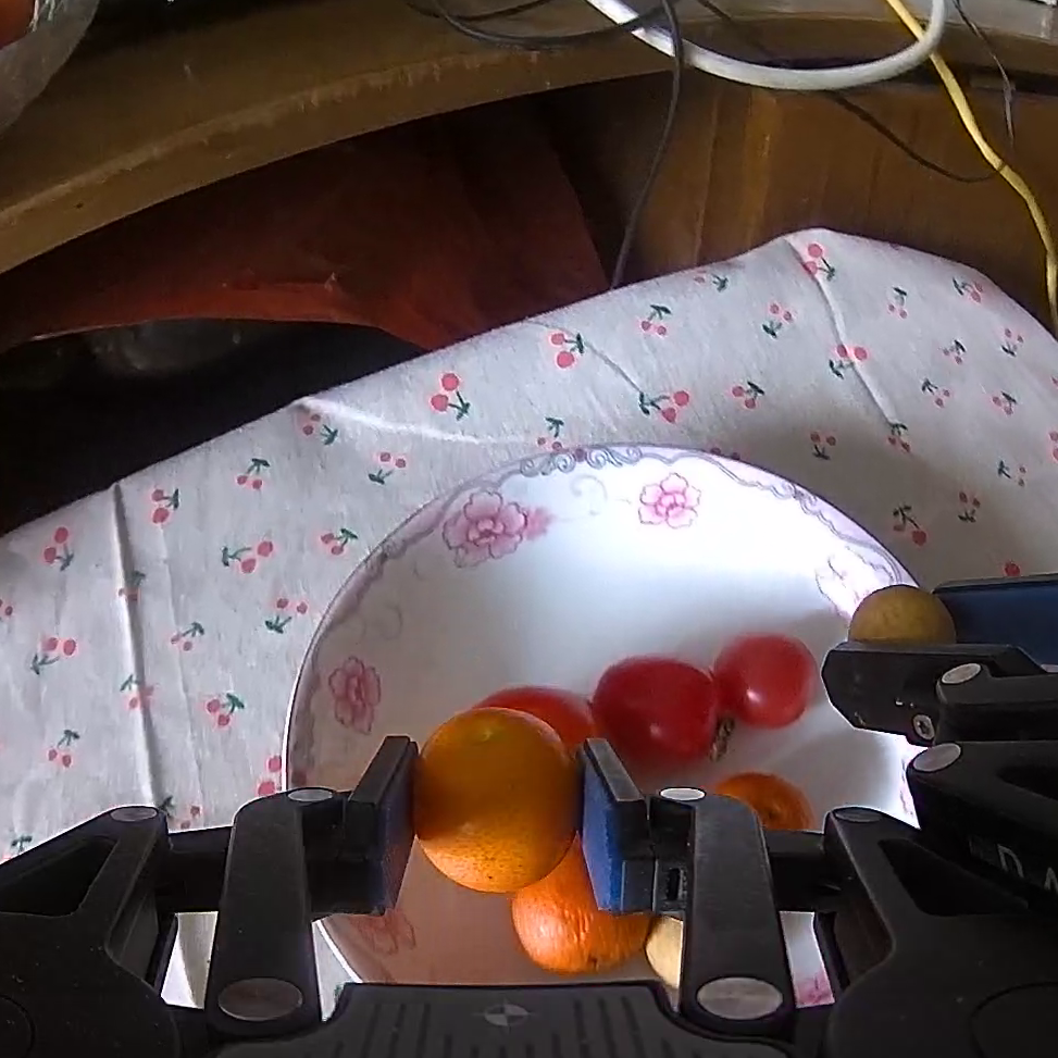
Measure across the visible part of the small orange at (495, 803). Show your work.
True span ≈ 3.4 cm
Edges: (495, 709), (495, 892)
Span in pixels = 892 - 709 = 183 px
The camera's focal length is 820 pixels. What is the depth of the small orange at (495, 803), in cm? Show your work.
Distance from the camera = focal length × true span / span in pixels = 820 × 3.4 / 183 = 15.2 cm
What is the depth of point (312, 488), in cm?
28.4
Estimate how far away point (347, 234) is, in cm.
30.8
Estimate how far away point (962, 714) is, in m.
0.108
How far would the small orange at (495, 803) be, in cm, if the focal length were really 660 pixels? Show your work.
Distance from the camera = focal length × true span / span in pixels = 660 × 3.4 / 183 = 12.3 cm
